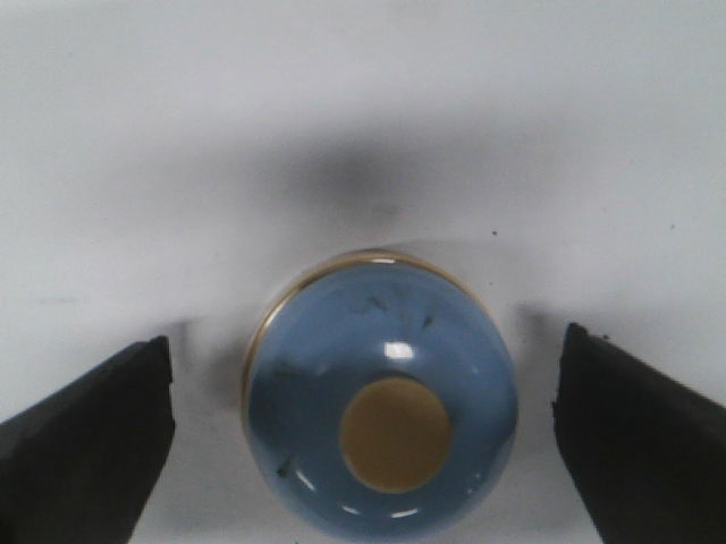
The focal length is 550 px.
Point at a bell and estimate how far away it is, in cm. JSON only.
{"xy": [381, 398], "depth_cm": 10.1}
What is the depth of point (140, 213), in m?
0.14
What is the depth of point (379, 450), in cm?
10.0
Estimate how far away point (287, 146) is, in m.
0.14
